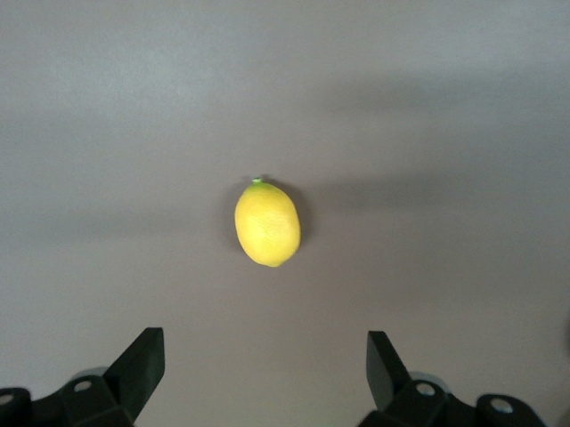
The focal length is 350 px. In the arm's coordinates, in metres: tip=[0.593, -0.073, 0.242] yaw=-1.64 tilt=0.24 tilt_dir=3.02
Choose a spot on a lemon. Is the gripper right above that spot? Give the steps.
Lemon: at (268, 227)
Going straight down, the gripper lands at: (278, 222)
Gap right in the image ≈ -0.010 m
Gap up in the image ≈ -0.004 m
Image right, in the arm's axes = (cos(yaw), sin(yaw)) = (cos(-1.64), sin(-1.64)) = (-0.069, -0.998)
Image up, in the arm's axes = (-sin(yaw), cos(yaw)) = (0.998, -0.069)
Move = gap right × image right + gap up × image up = -0.010 × (-0.069, -0.998) + (-0.004) × (0.998, -0.069) = (-0.003, 0.010) m
New position = tip + move = (0.593, -0.073) + (-0.003, 0.010) = (0.590, -0.063) m
Distance to move = √((-0.003)² + 0.010²) = 0.010 m
Lined up (within 0.02 m)? 0.010 < 0.02, so yes
